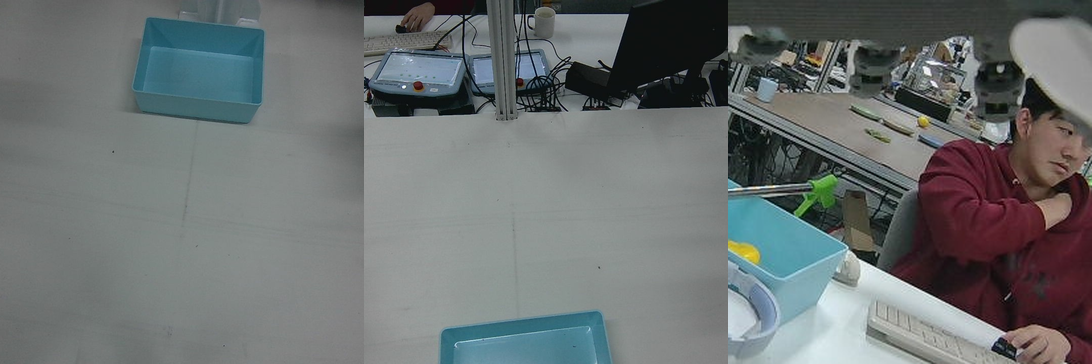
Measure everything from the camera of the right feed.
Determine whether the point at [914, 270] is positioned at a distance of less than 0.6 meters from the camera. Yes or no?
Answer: no
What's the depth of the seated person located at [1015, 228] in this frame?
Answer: 1.16 meters
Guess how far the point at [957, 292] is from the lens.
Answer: 1.22 meters
